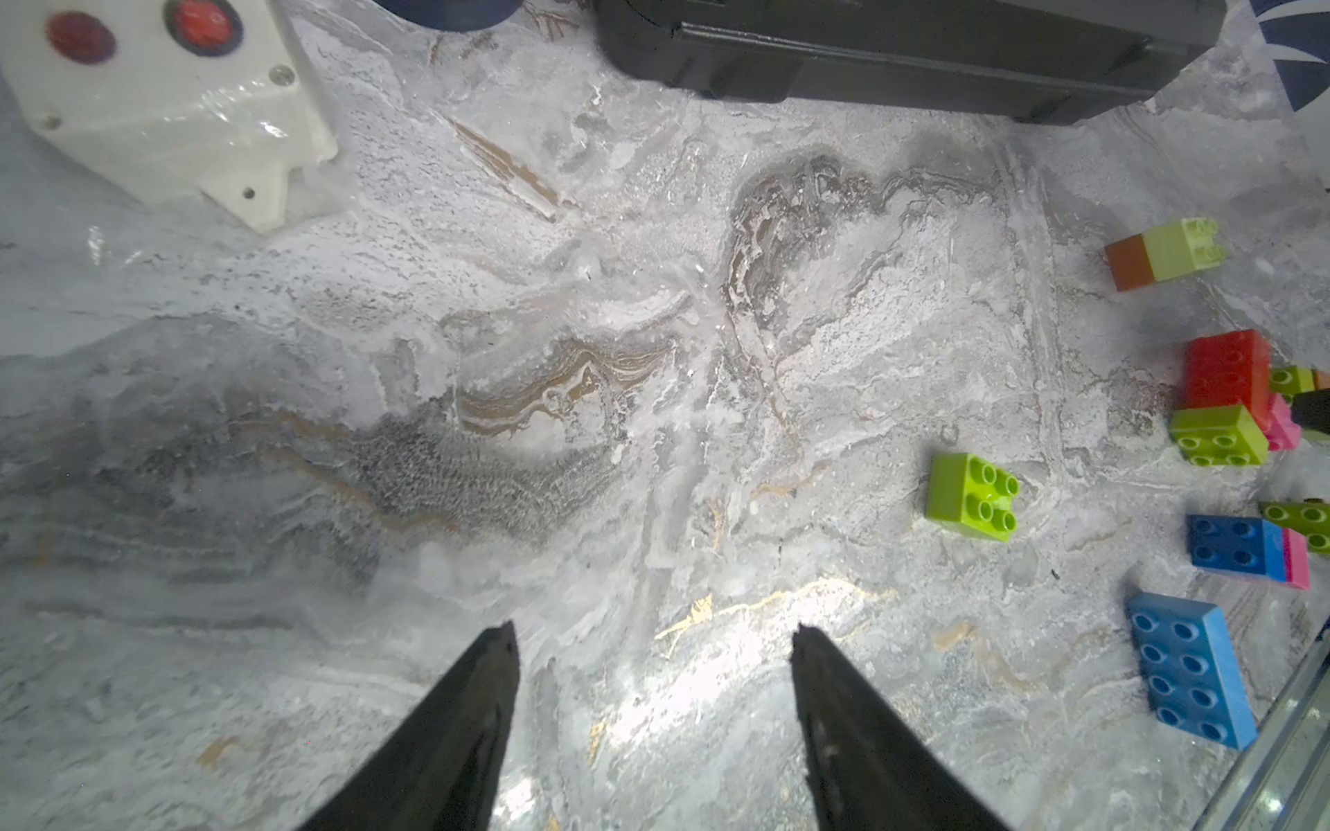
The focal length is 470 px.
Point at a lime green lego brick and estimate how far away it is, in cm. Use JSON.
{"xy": [972, 489], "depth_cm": 21.4}
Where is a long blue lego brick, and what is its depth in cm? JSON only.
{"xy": [1180, 630], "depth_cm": 24.8}
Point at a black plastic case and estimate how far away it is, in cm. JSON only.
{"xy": [1046, 61], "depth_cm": 23.4}
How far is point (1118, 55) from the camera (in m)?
0.244
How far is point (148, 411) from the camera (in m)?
0.134
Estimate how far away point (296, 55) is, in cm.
13.0
